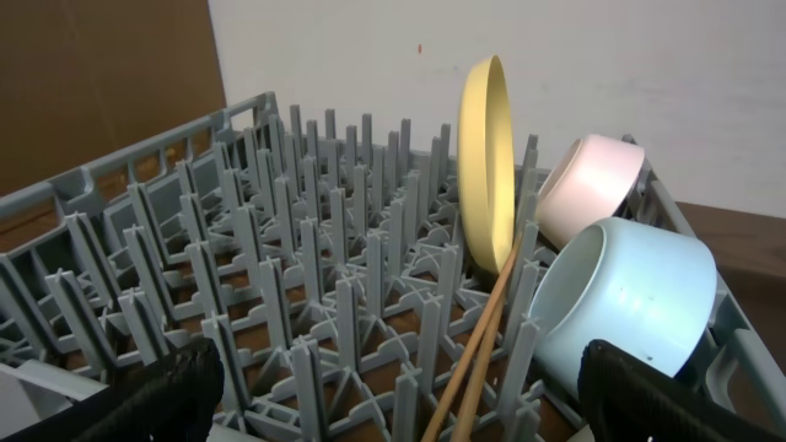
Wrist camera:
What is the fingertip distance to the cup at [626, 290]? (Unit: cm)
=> Something like 15.0 cm.
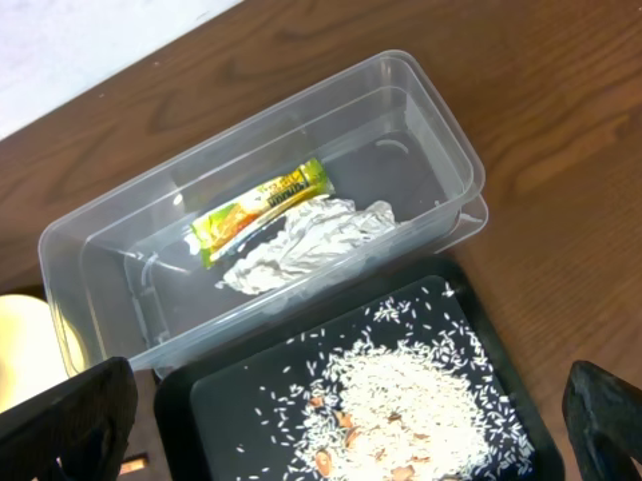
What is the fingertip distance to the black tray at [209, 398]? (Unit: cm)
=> Something like 32.1 cm.
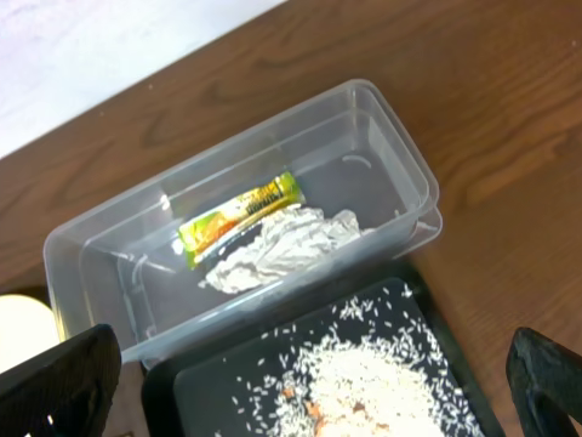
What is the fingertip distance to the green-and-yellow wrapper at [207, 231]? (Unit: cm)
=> Something like 32.2 cm.
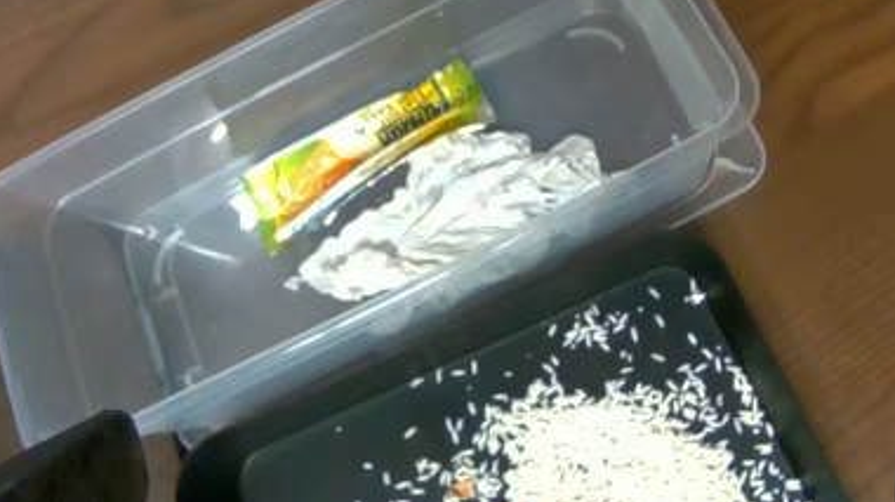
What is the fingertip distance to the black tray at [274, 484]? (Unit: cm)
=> Something like 32.1 cm.
